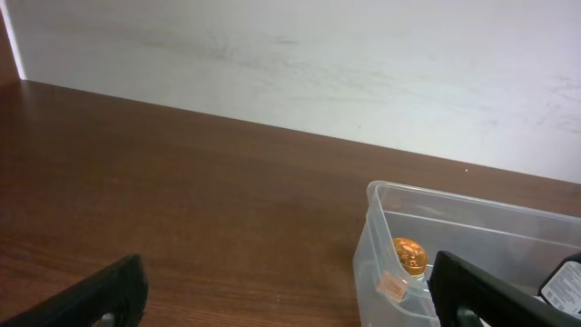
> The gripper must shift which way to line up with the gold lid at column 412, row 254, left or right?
right
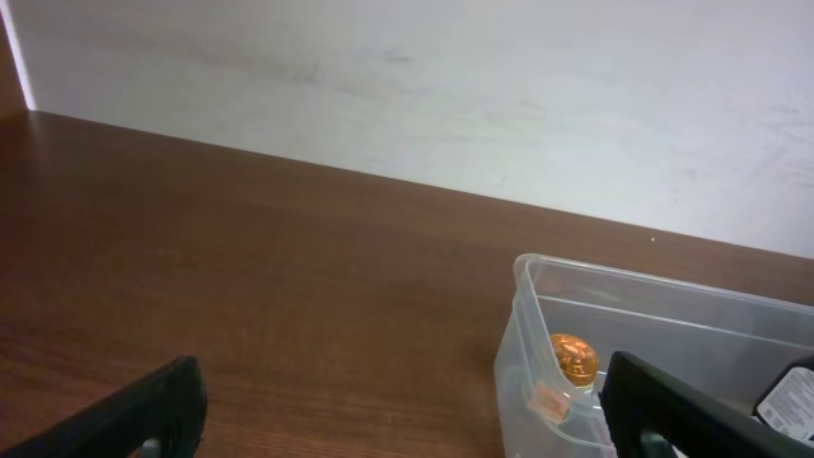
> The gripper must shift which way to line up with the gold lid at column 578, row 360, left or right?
right
